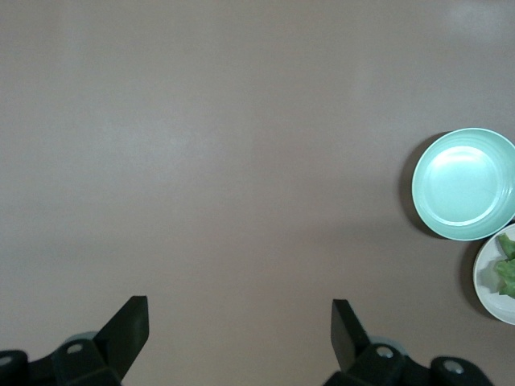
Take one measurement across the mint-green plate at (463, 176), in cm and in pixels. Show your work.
Actual size ≈ 19.8 cm
Edges: (463, 129), (463, 240)
Size in the image = 240 - 129 = 111 px
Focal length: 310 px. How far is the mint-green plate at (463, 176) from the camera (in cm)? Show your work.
Distance from the camera = focal length · actual size / size in the image = 310 · 19.8 / 111 = 55.3 cm
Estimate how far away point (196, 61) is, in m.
0.550
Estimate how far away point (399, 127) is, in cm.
55.7
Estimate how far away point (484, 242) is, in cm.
57.9
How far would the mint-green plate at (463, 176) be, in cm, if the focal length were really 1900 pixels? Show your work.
Distance from the camera = focal length · actual size / size in the image = 1900 · 19.8 / 111 = 338.9 cm
